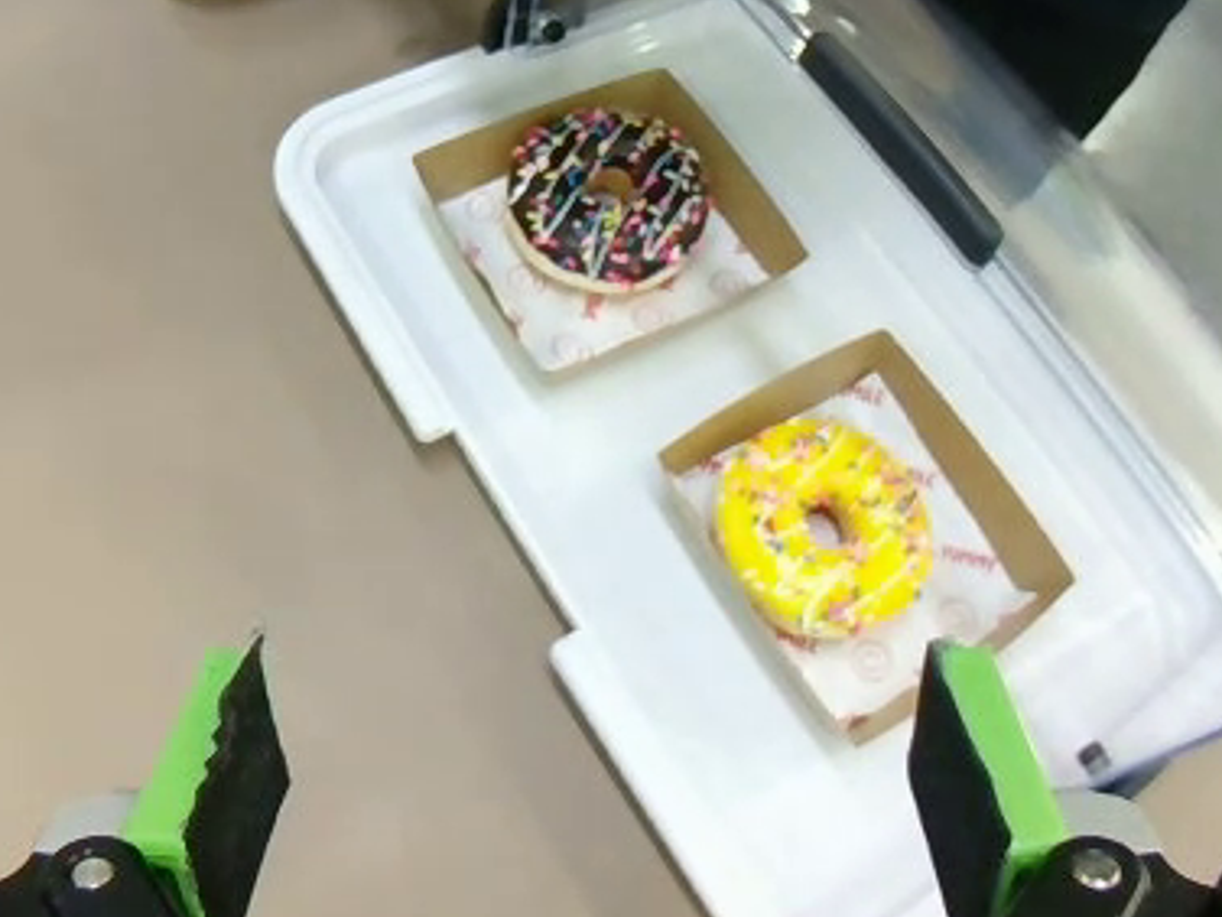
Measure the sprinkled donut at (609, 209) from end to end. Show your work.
Real size ≈ 9.3 cm
Opposite edges: (507, 182), (708, 219)
Size in the image = √((708 − 507)² + (219 − 182)²) = 204 px
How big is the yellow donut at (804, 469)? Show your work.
Real size ≈ 8.9 cm
Opposite edges: (775, 427), (873, 622)
Size in the image = √((873 − 775)² + (622 − 427)²) = 218 px
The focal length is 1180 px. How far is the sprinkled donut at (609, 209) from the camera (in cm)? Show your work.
Distance from the camera = focal length × real size / size in the image = 1180 × 9.3 / 204 = 53.8 cm
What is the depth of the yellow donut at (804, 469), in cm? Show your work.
Distance from the camera = focal length × real size / size in the image = 1180 × 8.9 / 218 = 48.2 cm
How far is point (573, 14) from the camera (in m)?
0.568
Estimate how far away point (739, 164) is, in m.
0.549
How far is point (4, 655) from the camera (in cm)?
42.9
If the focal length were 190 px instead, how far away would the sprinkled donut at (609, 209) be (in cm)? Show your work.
Distance from the camera = focal length × real size / size in the image = 190 × 9.3 / 204 = 8.7 cm
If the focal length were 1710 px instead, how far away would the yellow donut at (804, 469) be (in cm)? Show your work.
Distance from the camera = focal length × real size / size in the image = 1710 × 8.9 / 218 = 69.8 cm
